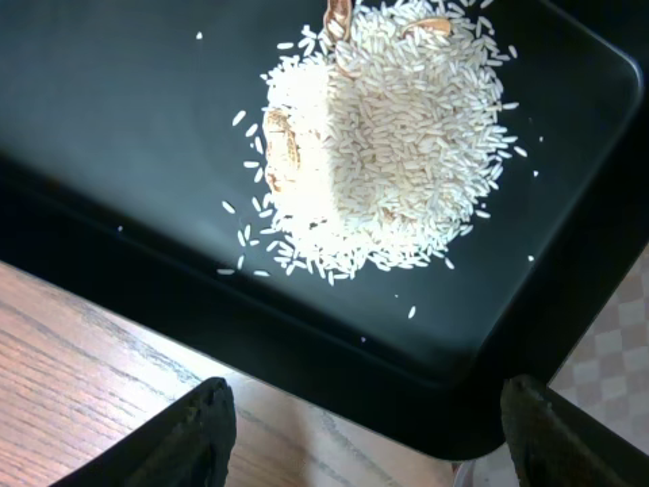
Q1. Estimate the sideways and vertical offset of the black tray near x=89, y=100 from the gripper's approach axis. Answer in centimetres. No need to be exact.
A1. Move 11 cm left and 5 cm up.

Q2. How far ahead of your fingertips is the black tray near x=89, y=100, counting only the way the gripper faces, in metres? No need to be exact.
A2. I'd say 0.11 m.

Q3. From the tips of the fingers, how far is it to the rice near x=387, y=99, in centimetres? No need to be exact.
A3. approx 12 cm

